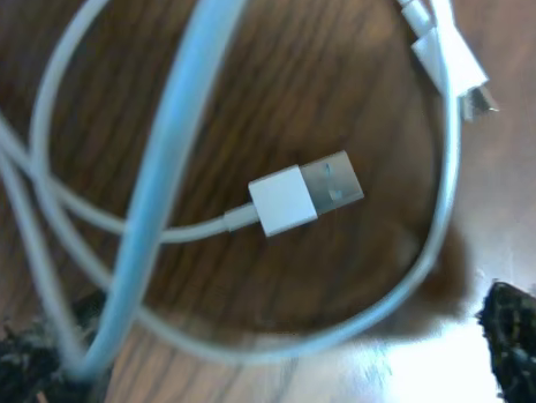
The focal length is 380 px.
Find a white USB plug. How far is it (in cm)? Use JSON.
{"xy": [307, 189], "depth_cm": 9.4}
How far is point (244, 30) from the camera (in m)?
0.09
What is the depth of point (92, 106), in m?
0.09
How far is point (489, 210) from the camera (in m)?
0.10
